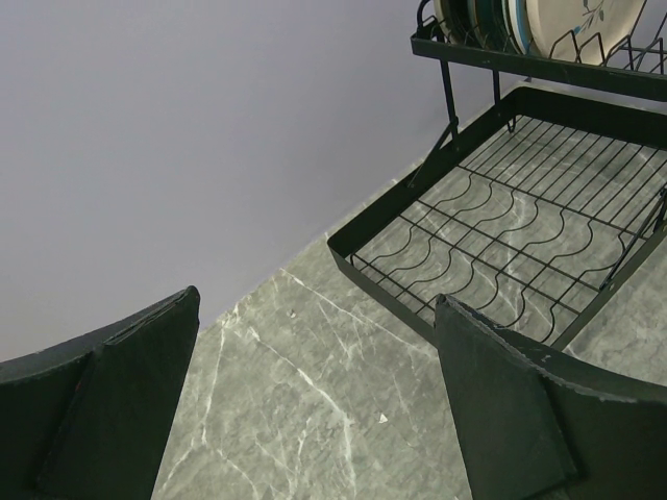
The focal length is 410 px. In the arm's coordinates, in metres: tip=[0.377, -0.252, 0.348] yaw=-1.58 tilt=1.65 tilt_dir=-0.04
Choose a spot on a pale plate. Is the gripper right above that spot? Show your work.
Pale plate: pixel (552, 18)
Going straight down, the gripper lands: below the picture
Offset right in the picture ≈ 0.181 m
Offset up in the picture ≈ 0.282 m
Picture right, in the arm's axes = (cos(yaw), sin(yaw)) = (cos(-1.58), sin(-1.58)) = (-0.009, -1.000)
Picture up, in the arm's axes = (-sin(yaw), cos(yaw)) = (1.000, -0.009)
Move = offset right · picture right + offset up · picture up = 0.181 · (-0.009, -1.000) + 0.282 · (1.000, -0.009) = (0.280, -0.184) m
Target = tip + move = (0.377, -0.252) + (0.280, -0.184) = (0.657, -0.436) m
Distance to move = √(0.280² + (-0.184)²) = 0.335 m
Lined up (within 0.02 m)? 0.335 ≥ 0.02, so no
